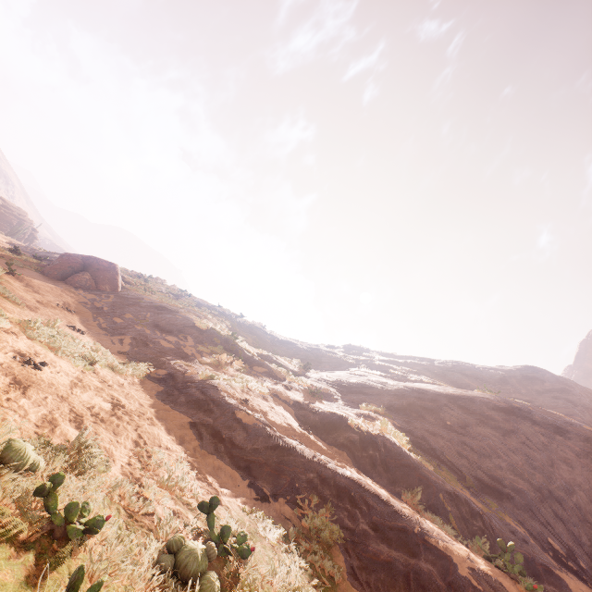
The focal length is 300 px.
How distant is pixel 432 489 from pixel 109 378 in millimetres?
8900

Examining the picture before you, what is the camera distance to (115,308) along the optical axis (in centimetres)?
1524

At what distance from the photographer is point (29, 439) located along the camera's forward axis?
10.7 feet

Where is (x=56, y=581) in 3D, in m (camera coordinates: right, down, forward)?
(-1.65, 1.96, 2.04)

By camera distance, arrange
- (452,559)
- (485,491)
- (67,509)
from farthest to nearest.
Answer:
(485,491)
(452,559)
(67,509)

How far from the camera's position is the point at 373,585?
14.4ft

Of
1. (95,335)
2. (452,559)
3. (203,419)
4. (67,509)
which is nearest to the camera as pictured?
(67,509)

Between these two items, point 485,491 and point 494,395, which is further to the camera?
point 494,395

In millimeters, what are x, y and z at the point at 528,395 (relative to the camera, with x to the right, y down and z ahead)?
(20324, 8687, 25859)

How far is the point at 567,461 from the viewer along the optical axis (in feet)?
39.9

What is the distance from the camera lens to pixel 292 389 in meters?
13.0

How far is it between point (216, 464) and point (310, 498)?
1.95 meters

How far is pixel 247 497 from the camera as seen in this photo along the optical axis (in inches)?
207

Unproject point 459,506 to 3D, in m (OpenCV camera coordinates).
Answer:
(4.31, 5.55, 7.81)

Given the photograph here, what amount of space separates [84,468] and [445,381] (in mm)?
28075

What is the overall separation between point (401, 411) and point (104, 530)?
12.9 meters

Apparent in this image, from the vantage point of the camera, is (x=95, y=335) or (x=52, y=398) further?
(x=95, y=335)

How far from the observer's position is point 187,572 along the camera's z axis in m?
2.81

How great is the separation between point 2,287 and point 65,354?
4.61 m

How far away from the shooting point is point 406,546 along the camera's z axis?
5.14m

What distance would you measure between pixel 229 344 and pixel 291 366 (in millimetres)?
4794

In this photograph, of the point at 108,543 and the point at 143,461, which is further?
the point at 143,461

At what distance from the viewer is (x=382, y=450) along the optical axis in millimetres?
8695
